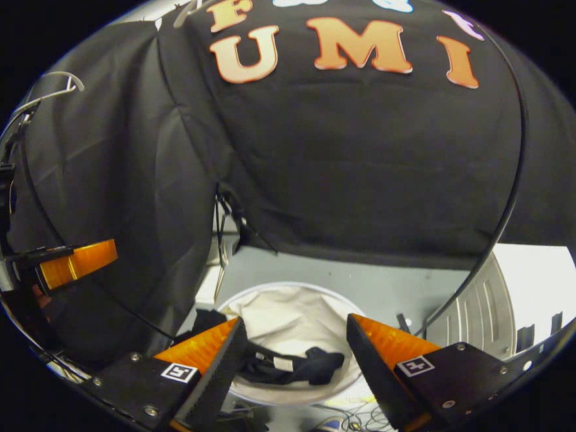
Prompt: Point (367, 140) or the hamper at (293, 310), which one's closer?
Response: hamper at (293, 310)

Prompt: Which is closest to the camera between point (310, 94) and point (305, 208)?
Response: point (310, 94)

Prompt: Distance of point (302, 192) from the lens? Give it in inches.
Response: 36.8

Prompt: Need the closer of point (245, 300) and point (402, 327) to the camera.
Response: point (245, 300)

